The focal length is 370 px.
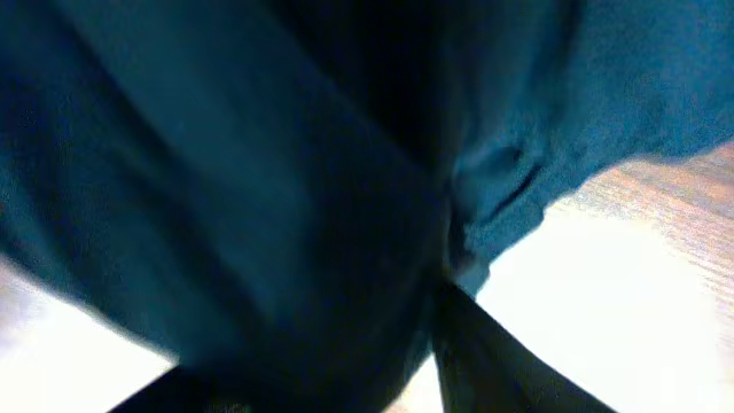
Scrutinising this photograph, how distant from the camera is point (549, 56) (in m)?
0.110

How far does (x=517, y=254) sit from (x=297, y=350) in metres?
0.096

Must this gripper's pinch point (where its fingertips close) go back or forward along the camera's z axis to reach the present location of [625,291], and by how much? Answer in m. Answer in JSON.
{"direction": "forward", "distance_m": 0.048}

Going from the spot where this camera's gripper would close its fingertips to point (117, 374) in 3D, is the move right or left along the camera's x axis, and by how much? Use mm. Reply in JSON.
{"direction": "left", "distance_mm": 147}

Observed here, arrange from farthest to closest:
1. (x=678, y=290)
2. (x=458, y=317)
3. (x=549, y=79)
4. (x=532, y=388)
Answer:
(x=678, y=290), (x=549, y=79), (x=458, y=317), (x=532, y=388)

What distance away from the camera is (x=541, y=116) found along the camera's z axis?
0.382ft

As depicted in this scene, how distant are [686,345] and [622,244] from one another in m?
0.051

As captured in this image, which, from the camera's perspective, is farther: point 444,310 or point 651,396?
point 651,396

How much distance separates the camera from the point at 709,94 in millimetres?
109

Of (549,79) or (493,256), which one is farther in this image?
(493,256)

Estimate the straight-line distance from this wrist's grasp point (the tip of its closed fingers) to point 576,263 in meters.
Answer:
0.097

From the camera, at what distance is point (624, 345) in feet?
0.492

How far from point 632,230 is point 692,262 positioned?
24mm

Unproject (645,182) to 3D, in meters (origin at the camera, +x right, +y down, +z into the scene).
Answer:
(0.099, -0.008, 0.130)

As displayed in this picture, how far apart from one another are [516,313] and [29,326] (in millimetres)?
275

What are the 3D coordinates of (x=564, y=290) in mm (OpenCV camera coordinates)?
(80, 34, 148)

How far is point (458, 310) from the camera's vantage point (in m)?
0.074

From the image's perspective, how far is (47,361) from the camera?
229 mm

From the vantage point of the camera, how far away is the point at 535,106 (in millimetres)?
115

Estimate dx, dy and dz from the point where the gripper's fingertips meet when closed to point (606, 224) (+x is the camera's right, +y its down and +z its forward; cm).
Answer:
(9.0, -2.8, 4.2)

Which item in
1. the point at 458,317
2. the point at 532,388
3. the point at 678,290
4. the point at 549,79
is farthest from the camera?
the point at 678,290

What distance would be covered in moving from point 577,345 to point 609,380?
0.021 metres

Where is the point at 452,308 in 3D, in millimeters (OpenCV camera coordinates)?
(18, 21, 76)

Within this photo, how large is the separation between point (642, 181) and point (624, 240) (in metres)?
0.023

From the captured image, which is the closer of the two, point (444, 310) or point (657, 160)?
point (444, 310)

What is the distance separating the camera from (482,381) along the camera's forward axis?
6.1 centimetres

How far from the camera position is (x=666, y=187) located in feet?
0.423
